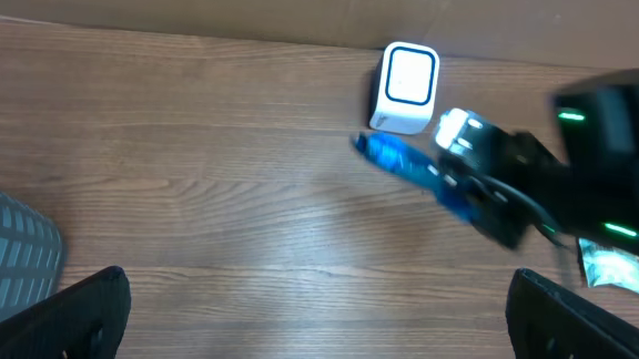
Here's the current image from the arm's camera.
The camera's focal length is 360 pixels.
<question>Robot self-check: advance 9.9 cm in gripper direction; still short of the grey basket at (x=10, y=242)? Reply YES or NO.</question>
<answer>YES</answer>
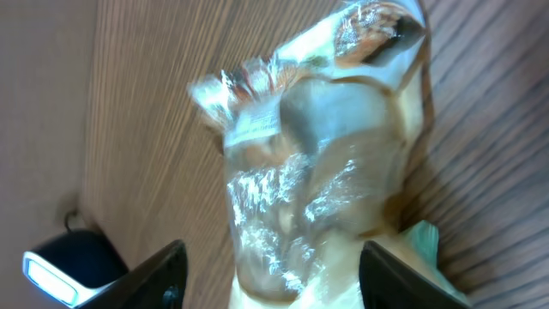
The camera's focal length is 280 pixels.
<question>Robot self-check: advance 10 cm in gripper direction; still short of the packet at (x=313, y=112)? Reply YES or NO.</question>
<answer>NO</answer>
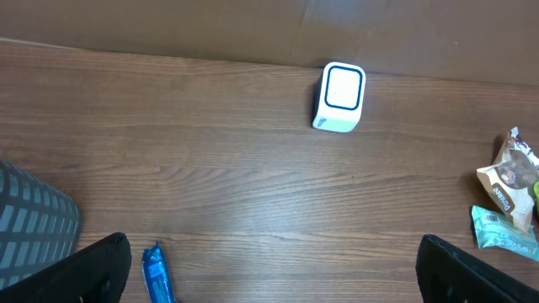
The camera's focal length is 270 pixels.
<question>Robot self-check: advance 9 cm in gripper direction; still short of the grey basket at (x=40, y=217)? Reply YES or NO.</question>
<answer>YES</answer>
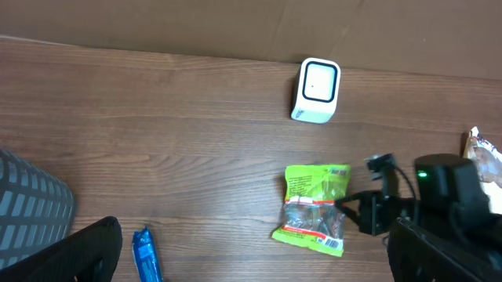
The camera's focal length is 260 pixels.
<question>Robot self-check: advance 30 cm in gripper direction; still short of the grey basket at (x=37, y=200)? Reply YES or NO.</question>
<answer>NO</answer>
